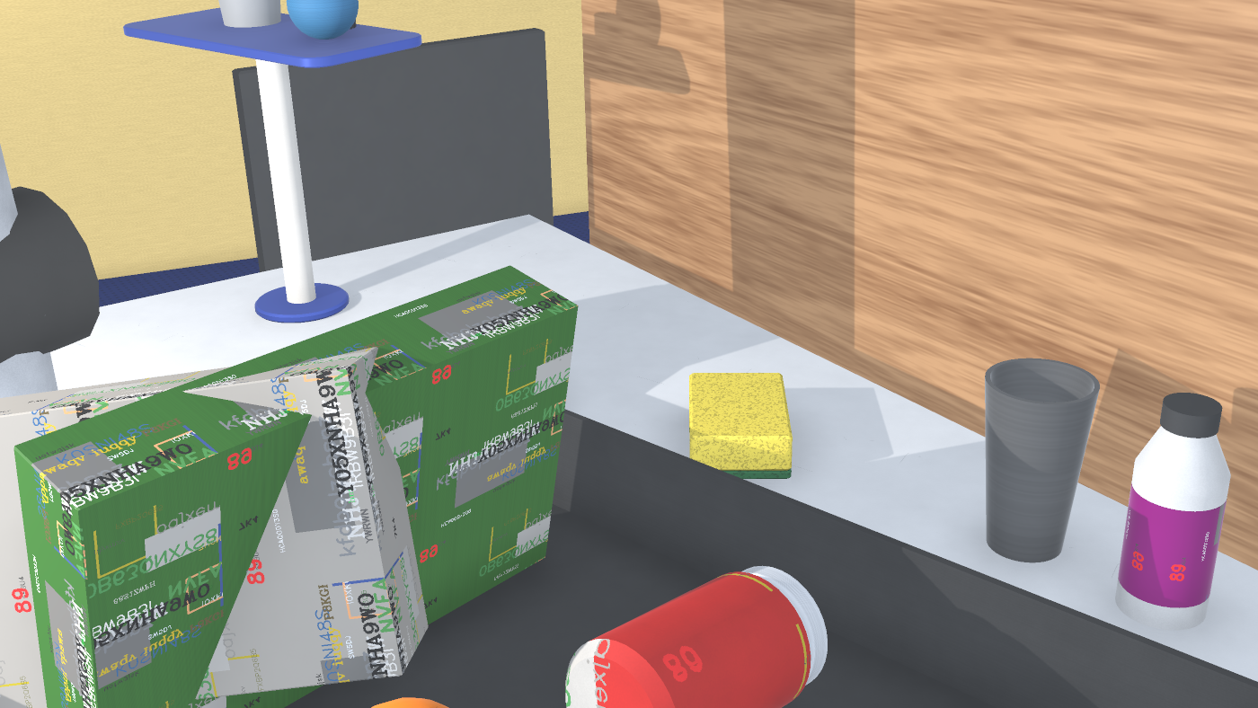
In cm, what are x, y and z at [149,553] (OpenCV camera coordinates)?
(-20.9, 8.7, 59.4)

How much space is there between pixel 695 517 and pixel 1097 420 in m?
0.364

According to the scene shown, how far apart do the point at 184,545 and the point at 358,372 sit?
11.0 cm

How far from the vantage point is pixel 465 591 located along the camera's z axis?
0.795m

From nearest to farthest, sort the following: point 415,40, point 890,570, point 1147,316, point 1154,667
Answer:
1. point 1154,667
2. point 890,570
3. point 1147,316
4. point 415,40

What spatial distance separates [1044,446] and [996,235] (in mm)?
293

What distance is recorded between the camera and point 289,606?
648 millimetres

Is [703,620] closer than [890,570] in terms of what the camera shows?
Yes

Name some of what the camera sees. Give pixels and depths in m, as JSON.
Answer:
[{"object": "bottle", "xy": [1174, 517], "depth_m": 0.739}, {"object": "box", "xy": [215, 472], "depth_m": 0.602}]

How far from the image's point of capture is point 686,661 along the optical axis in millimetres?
587

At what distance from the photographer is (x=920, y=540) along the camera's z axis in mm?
859

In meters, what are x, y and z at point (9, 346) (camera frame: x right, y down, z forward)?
(-0.368, -0.005, 0.807)

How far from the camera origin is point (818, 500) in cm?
90.9

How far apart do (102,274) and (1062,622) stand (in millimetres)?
3406

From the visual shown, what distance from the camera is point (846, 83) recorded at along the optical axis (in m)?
1.143

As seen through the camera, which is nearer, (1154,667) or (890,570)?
(1154,667)

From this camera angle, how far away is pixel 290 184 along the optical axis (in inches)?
47.10

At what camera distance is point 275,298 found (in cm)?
125.2
